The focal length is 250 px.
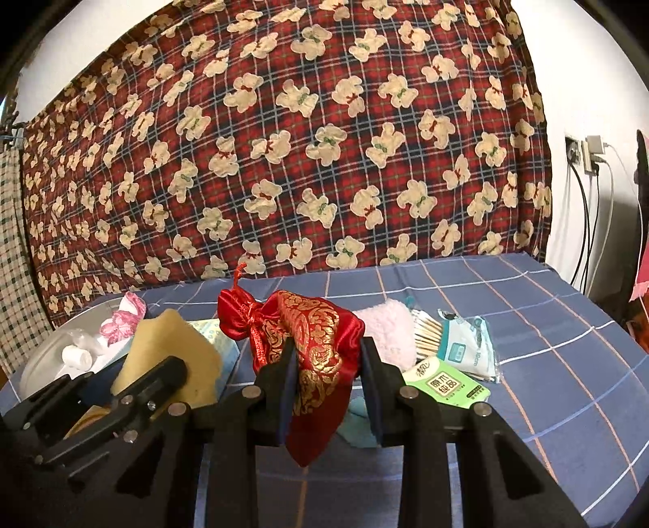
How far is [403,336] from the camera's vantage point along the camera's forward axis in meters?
0.199

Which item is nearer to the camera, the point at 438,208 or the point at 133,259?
the point at 438,208

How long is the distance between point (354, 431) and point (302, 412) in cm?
8.9

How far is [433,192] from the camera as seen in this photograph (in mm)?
407

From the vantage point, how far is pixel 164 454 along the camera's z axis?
0.044m

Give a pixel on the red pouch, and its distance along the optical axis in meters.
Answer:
(308, 345), 0.105 meters

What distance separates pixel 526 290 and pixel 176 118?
67.6 centimetres

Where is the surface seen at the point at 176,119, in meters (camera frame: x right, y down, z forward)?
(-0.285, -0.302, 0.332)

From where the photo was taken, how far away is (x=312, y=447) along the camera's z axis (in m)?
0.104

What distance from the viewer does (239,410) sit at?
0.067 meters

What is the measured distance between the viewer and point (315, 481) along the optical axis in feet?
0.421

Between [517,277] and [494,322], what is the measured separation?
163 mm

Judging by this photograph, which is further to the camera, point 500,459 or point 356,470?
point 356,470

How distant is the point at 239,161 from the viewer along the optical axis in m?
0.383

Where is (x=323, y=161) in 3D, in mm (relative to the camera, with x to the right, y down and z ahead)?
(-7, -203, 394)

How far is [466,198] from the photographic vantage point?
406mm

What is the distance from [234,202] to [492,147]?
0.511 meters

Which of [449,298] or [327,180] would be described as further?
[327,180]
